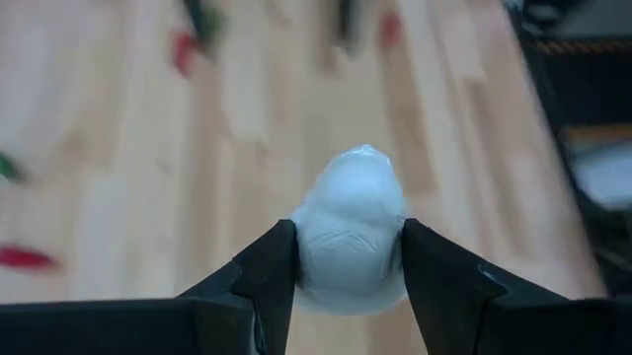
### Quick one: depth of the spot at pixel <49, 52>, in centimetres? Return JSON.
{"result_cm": 35.5}

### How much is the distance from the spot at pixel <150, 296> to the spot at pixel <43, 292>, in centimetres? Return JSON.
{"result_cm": 9.1}

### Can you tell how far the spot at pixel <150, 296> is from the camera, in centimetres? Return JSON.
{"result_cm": 28.0}

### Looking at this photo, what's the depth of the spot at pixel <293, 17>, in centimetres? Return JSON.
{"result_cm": 39.2}

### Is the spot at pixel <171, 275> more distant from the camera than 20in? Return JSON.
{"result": false}

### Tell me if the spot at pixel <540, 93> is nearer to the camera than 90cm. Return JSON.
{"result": true}

